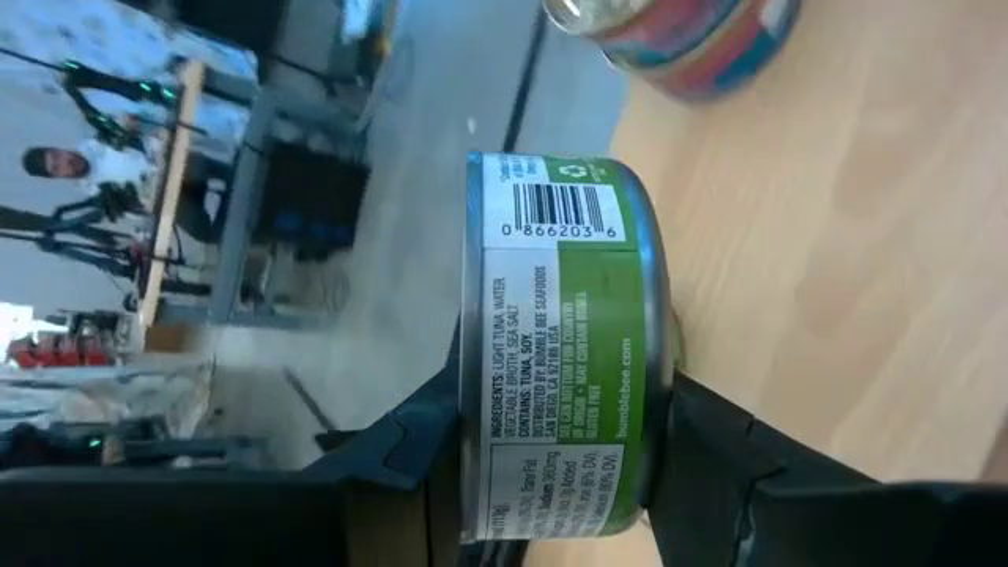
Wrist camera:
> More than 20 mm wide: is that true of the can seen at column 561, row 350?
Yes.
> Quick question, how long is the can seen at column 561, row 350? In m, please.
0.069
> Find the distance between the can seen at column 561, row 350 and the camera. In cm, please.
7.8
